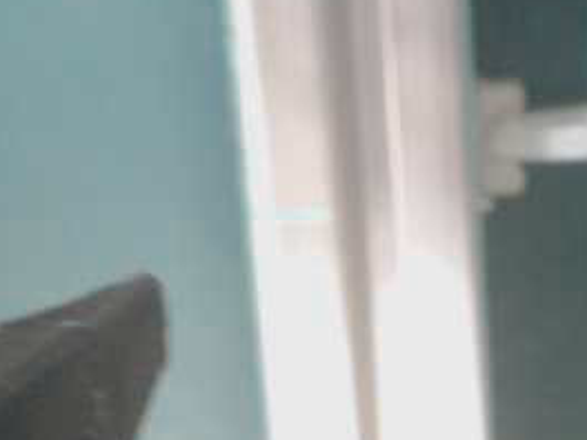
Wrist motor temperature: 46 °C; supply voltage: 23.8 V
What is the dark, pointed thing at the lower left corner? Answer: Probably a gripper finger
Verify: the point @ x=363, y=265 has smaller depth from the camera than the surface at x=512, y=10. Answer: Yes.
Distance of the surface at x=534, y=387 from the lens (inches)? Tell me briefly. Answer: 10.2 in, roughly.
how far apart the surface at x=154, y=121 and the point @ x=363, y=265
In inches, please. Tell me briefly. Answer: Straight line: 2.5 in.
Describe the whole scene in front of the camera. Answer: A blurry close-up shows a pale, whitish upright strip, like a frame or edge, running from top to bottom. There is a smooth blue-green surface to its left and a darker greenish area to its right, where a pale fitting with a light rod sticks out. A dark, pointed shape reaches in from the lower left.
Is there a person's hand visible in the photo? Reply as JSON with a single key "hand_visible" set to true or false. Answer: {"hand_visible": false}
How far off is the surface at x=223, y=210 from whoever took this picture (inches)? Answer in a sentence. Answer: The camera is 10.2 in from the surface at x=223, y=210.
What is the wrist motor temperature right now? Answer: 46 °C
